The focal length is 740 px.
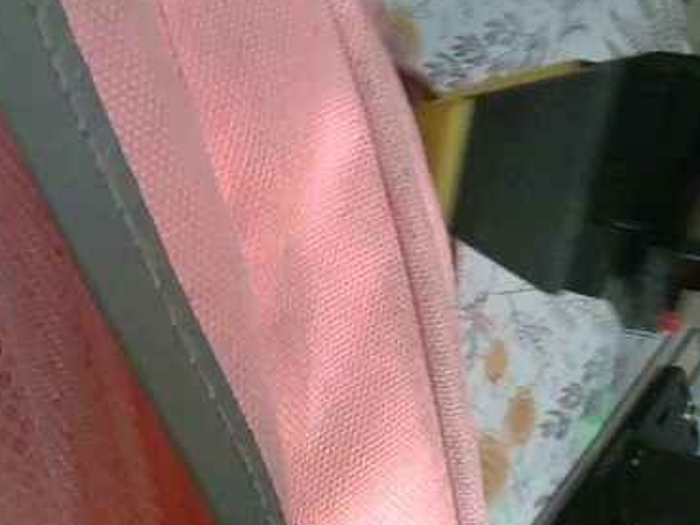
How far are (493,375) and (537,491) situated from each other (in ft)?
0.258

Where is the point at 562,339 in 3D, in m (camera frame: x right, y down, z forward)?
(0.118, 0.044, 0.431)

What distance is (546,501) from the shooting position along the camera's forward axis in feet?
1.369

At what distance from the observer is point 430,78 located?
35.1cm

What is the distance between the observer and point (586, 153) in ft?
0.630

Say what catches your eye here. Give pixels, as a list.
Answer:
- grey trim strip [109,219]

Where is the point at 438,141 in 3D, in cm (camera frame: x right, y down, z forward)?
(2.3, -3.2, 20.1)

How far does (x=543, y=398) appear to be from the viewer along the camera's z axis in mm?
415

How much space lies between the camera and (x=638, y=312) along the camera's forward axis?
0.196 m

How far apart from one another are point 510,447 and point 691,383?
0.762 ft

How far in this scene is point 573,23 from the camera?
44.5 centimetres

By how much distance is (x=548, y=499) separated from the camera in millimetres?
419

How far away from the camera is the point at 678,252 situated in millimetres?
186

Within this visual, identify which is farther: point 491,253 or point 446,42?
point 446,42

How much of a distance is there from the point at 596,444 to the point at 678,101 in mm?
316

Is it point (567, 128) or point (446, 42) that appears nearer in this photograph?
point (567, 128)
